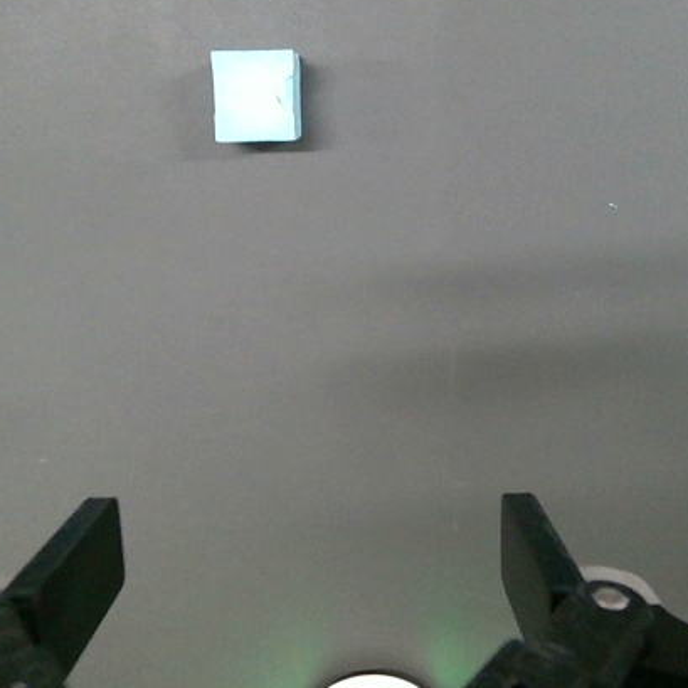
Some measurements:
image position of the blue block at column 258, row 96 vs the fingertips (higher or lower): higher
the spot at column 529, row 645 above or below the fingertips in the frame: below
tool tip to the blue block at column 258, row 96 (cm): 37
